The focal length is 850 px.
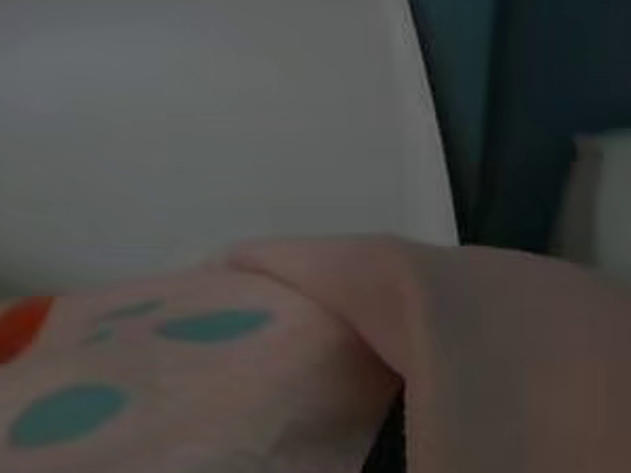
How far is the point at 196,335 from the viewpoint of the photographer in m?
0.14

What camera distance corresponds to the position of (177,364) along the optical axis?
13.0cm

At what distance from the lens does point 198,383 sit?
12.2 centimetres

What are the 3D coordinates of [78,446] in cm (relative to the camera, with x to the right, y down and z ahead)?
(-3.1, 2.7, 11.9)

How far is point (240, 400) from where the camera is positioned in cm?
11.4

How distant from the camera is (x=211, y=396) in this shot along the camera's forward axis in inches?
4.64

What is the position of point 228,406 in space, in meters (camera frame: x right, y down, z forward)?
(-0.011, 0.022, 0.114)

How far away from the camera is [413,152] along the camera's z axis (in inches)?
17.84

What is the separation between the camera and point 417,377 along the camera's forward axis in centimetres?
7.8

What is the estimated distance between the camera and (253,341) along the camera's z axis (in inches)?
4.92

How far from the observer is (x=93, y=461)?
11.4 centimetres
